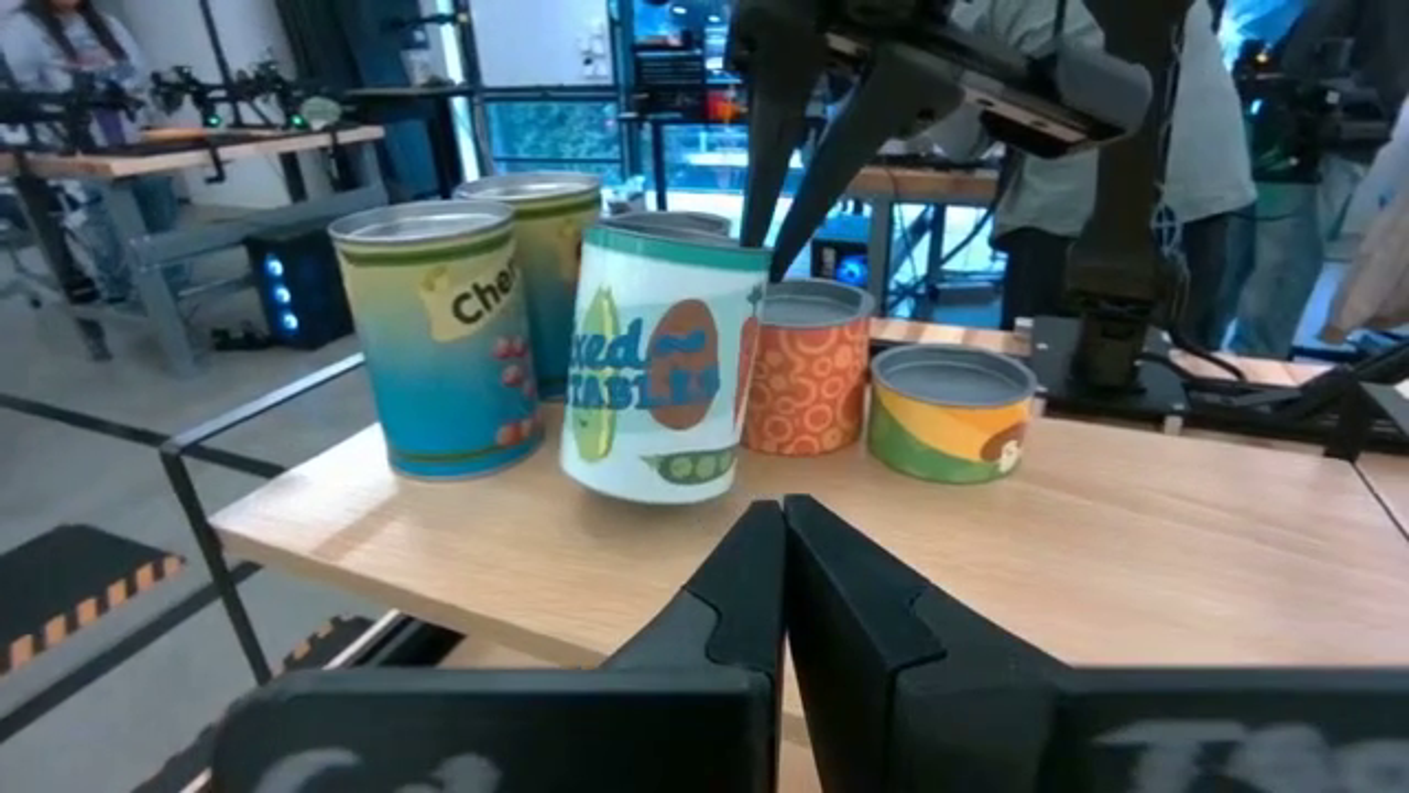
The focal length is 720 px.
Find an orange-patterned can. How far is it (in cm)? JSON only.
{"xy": [804, 417], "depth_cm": 29.0}
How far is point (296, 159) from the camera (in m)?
3.39
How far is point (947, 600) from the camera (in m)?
0.07
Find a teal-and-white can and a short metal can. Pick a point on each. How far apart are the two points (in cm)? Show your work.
Teal-and-white can: pixel (672, 278), depth ~ 21.6 cm
Short metal can: pixel (432, 285), depth ~ 25.4 cm
Offset in the image plane ~ 8.8 cm
Depth offset = 25.4 - 21.6 = 3.8 cm
Straight-line distance = sqrt(offset in the image plane**2 + depth offset**2) = sqrt(8.8**2 + 3.8**2) = 9.6 cm
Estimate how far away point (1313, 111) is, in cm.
151.9
